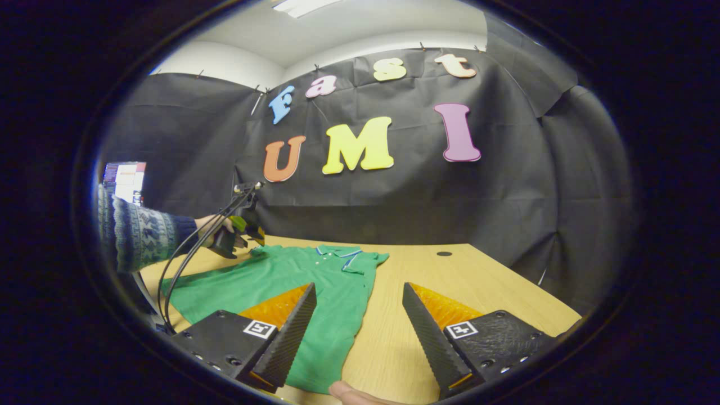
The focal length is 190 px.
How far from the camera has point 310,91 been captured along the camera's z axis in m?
0.940

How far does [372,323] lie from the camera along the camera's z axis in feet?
0.742

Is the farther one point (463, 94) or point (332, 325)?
point (463, 94)

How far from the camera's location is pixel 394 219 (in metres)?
0.735

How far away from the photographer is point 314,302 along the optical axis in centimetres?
13.3

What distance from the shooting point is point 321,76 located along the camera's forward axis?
0.919m

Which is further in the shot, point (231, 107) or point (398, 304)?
point (231, 107)

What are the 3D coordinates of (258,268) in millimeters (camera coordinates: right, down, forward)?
(-292, 195, 424)

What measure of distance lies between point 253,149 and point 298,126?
1.270 ft

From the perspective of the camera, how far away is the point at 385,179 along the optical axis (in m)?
0.736

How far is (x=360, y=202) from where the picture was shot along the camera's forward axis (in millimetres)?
771

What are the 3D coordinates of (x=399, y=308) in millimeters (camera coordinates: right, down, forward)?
(66, 200, 265)

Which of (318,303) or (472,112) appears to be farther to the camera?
(472,112)

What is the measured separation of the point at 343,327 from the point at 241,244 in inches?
15.31

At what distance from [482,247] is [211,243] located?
0.909 m

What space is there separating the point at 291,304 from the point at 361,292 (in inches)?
10.14

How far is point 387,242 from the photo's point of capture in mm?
759
